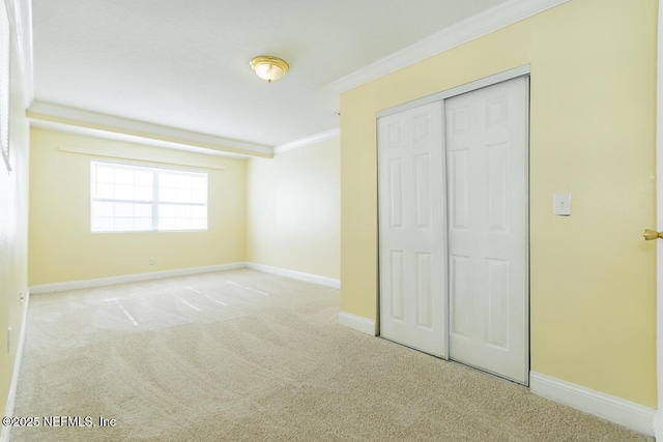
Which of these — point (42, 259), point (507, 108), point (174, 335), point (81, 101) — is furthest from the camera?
point (42, 259)

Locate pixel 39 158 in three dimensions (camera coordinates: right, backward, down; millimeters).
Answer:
(-4246, -4406, -905)

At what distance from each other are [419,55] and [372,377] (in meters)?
2.55

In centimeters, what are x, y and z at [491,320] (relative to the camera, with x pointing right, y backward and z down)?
(115, -217, 71)

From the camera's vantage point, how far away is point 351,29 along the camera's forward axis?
90.0 inches

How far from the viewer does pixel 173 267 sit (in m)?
5.77

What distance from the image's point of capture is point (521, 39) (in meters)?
2.02

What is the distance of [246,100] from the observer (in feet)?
11.9

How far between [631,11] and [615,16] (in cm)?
6

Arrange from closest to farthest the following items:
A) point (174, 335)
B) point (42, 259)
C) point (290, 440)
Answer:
point (290, 440), point (174, 335), point (42, 259)

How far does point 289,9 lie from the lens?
207cm

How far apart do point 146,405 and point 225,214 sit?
503 centimetres

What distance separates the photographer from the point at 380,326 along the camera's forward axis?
287cm

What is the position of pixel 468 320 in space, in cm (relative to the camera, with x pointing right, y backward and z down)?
(104, -230, 76)

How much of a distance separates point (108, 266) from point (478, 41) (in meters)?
5.92

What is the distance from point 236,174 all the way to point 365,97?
4.45 m

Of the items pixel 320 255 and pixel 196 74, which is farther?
pixel 320 255

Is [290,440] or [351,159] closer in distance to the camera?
[290,440]

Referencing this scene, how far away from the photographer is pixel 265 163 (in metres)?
6.34

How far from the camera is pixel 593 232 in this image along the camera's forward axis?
5.74 feet

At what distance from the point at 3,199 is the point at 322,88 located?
8.90 ft

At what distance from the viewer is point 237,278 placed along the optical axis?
5.56 meters

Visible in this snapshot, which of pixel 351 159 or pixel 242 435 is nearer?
pixel 242 435
